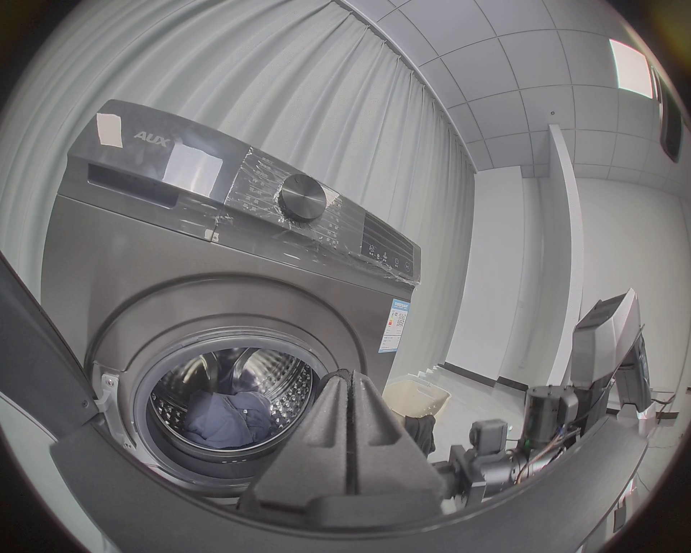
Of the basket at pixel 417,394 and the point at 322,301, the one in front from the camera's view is the point at 322,301.
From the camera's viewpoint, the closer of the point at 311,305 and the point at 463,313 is the point at 311,305.
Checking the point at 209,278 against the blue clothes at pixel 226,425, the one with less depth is the point at 209,278.
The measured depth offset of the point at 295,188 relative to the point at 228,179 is 37 mm.
